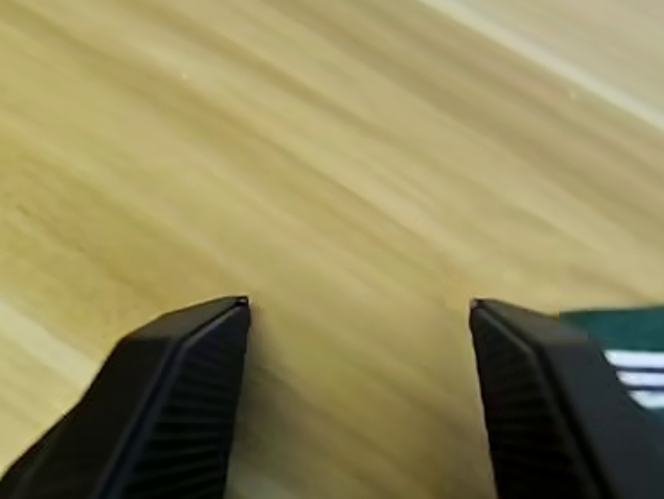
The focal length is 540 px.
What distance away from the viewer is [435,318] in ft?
0.369

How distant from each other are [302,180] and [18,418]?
73 mm

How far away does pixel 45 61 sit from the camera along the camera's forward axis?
0.133 m

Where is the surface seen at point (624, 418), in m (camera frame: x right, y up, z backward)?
(0.033, -0.019, -0.059)

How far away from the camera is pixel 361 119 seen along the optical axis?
0.453 feet

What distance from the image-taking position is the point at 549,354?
6.7 cm

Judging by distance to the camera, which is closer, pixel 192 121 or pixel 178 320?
pixel 178 320

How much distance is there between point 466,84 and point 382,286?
0.234 feet

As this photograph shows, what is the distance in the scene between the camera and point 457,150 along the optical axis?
5.40 inches

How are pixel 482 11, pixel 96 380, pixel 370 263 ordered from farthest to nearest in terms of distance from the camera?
1. pixel 482 11
2. pixel 370 263
3. pixel 96 380

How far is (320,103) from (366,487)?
0.092 m

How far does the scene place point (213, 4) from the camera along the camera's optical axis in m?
0.153

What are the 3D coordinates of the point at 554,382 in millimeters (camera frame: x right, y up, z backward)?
(27, -16, -64)

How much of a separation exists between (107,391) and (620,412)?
0.060m

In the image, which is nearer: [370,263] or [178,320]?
[178,320]

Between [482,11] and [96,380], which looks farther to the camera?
[482,11]

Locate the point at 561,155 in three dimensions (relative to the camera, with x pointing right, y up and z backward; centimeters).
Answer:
(6.1, 2.5, -14.2)

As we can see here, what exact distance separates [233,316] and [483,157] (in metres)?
0.084

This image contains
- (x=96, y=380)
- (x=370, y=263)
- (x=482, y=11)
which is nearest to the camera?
(x=96, y=380)

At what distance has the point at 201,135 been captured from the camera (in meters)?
0.128

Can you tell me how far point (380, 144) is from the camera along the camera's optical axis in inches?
5.30

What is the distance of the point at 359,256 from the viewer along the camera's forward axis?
11.7 centimetres
